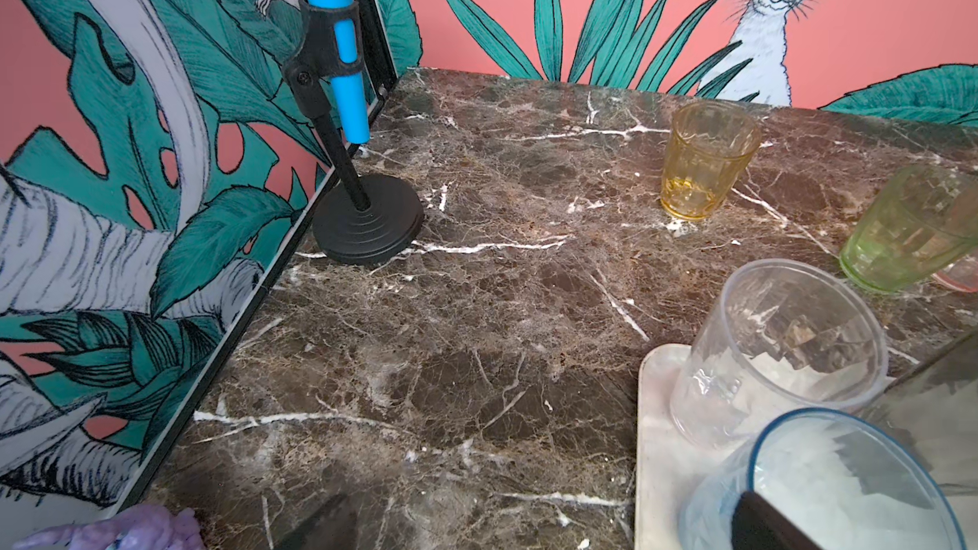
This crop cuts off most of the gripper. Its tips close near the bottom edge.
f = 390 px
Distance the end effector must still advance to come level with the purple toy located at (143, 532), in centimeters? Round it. approximately 9 centimeters
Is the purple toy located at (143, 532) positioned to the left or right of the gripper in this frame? left
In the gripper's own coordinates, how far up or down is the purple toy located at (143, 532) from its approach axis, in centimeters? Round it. down by 14 centimeters
